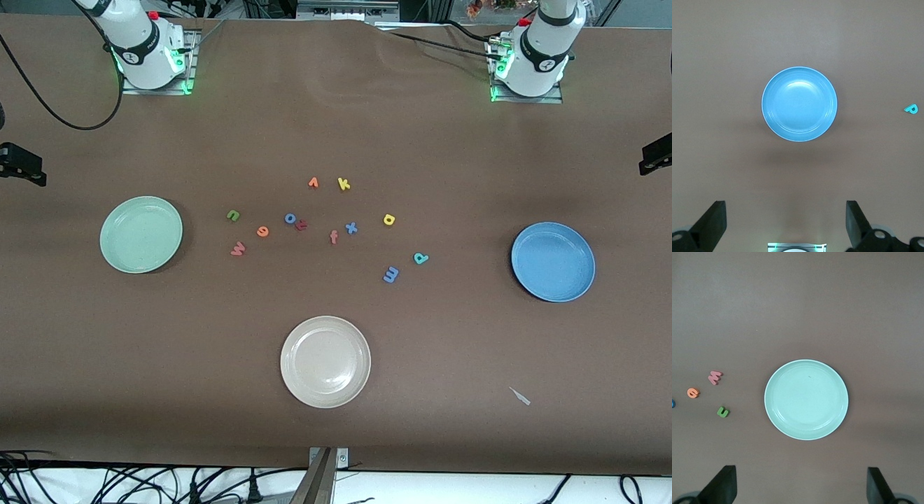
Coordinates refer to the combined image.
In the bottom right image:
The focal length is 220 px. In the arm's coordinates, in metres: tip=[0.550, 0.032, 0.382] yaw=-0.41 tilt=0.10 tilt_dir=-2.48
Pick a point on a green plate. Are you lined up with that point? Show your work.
Green plate: at (806, 399)
Going straight down, the gripper lands at: (820, 383)
Gap right in the picture ≈ -0.034 m
Gap up in the picture ≈ -0.041 m
Picture right, in the arm's axes = (cos(yaw), sin(yaw)) = (cos(-0.41), sin(-0.41)) = (0.917, -0.399)
Picture up, in the arm's axes = (-sin(yaw), cos(yaw)) = (0.399, 0.917)
Move = gap right × picture right + gap up × picture up = -0.034 × (0.917, -0.399) + (-0.041) × (0.399, 0.917) = (-0.048, -0.024) m
Target = tip + move = (0.550, 0.032) + (-0.048, -0.024) = (0.502, 0.008) m
Distance to move = √((-0.048)² + (-0.024)²) = 0.054 m
Lined up (within 0.02 m)? 0.054 ≥ 0.02, so no
